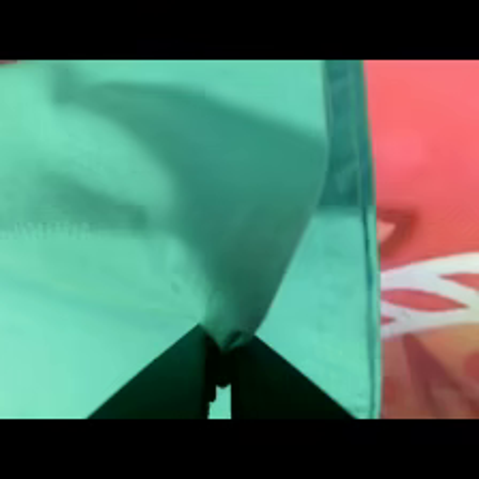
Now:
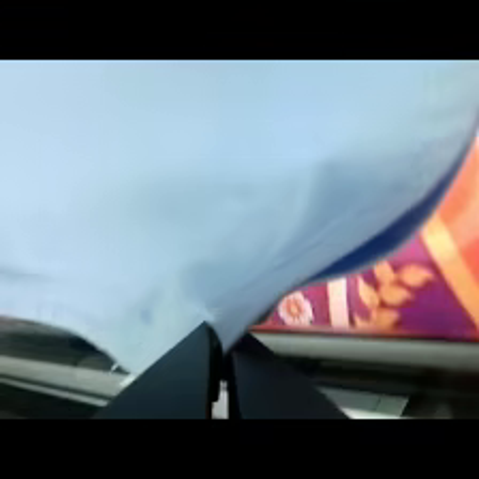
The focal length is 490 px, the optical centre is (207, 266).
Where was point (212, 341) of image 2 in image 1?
on the gripper
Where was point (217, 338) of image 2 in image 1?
on the gripper
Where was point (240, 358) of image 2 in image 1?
on the gripper
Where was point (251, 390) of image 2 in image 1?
on the gripper
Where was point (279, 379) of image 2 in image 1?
on the gripper
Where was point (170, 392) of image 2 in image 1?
on the gripper
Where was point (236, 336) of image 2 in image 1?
on the gripper
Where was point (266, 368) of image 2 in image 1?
on the gripper
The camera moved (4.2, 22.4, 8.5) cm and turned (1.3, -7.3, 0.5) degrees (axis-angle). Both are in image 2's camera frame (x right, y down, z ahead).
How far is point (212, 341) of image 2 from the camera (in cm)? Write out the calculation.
Same point in image 1: it moves with the camera, so can't triangulate
Estimated depth ≈ 14.4 cm
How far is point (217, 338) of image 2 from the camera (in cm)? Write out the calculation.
Same point in image 1: it moves with the camera, so can't triangulate
Estimated depth ≈ 14.7 cm
